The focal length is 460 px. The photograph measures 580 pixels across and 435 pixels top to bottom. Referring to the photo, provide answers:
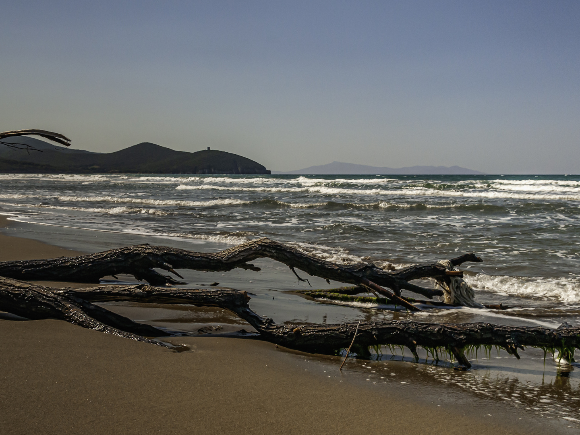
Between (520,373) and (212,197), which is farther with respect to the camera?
(212,197)

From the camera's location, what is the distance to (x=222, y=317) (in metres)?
4.46

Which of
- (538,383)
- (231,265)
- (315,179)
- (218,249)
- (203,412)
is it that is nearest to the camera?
(203,412)

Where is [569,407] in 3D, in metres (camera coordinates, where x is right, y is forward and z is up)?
(1.62, 2.69, -1.10)

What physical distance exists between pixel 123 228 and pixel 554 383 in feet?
34.5

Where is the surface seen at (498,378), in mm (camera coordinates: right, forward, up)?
(1405, 3115, -1083)

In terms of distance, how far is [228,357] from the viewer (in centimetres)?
316

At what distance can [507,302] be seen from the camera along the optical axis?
18.4 ft

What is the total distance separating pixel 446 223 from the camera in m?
13.2

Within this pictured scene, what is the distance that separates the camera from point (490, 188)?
33.0m

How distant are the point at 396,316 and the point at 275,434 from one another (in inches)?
119

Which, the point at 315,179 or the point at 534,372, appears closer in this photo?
the point at 534,372

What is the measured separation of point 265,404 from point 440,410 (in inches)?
38.0

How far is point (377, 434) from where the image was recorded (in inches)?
87.9

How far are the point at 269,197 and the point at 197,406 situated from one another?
2235 centimetres

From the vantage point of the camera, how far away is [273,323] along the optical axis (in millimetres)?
3635

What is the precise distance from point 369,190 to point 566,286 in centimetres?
2652

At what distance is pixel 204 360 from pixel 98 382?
0.71 metres

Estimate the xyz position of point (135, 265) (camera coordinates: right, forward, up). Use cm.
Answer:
(-146, 432, -45)

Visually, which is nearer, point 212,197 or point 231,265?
point 231,265

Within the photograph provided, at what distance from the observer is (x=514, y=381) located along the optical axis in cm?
308

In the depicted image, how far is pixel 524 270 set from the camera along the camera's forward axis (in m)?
7.10

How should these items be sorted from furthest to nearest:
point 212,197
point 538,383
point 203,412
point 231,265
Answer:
point 212,197
point 231,265
point 538,383
point 203,412
